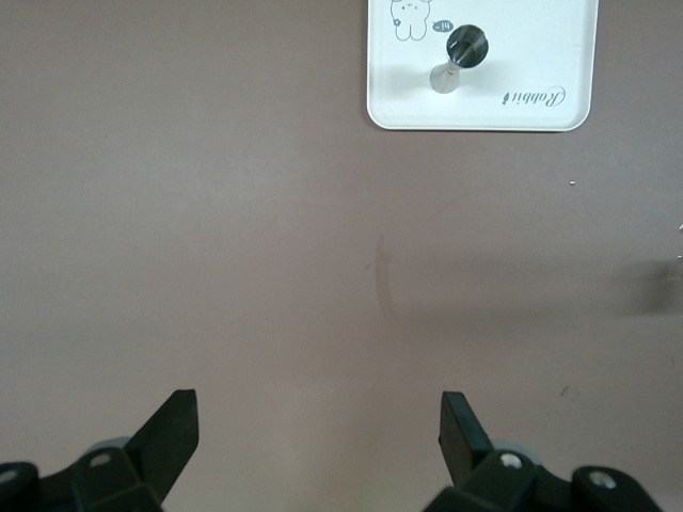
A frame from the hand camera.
> how far to strafe and how far to raise or lower to aim at the metal jigger
Use inches.
Needs 5.8 inches right and 10.8 inches up to point at the metal jigger.
> depth of the metal jigger
Use inches.
I'd say 18.0 inches.
